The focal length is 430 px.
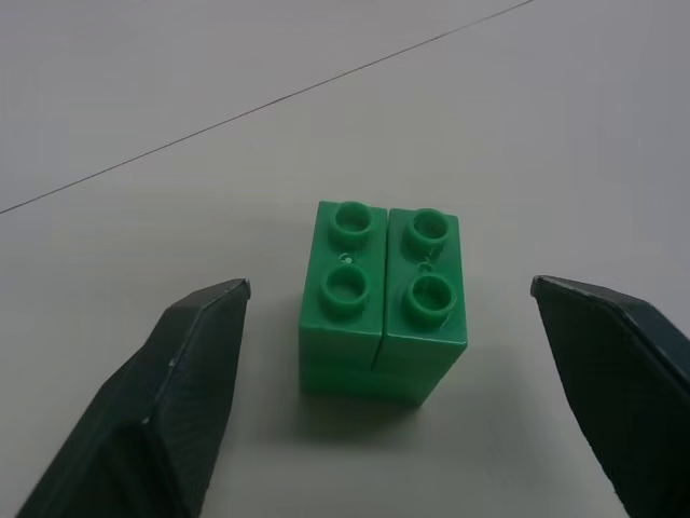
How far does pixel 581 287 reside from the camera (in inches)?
3.39

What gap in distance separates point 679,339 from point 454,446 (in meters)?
0.06

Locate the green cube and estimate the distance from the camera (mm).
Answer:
(377,304), 86 mm

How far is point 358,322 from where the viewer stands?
0.08 m

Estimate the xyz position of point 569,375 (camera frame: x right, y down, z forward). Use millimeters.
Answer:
(45, 23, 85)

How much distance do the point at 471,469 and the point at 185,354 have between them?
0.07 m

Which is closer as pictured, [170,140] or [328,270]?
[328,270]

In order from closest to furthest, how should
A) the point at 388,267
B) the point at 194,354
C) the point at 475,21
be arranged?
the point at 194,354, the point at 388,267, the point at 475,21

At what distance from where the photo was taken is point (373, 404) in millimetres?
106

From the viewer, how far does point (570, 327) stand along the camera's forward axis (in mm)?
84

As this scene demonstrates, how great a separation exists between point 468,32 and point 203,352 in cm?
22.1

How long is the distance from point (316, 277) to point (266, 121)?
0.11m

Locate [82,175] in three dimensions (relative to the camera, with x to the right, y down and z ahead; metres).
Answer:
(-0.094, -0.031, 0.150)

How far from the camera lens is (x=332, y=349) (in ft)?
0.29

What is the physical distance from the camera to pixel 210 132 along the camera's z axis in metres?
0.17

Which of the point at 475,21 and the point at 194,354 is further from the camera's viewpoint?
the point at 475,21

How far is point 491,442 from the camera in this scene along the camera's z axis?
99mm

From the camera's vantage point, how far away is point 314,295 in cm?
8.6
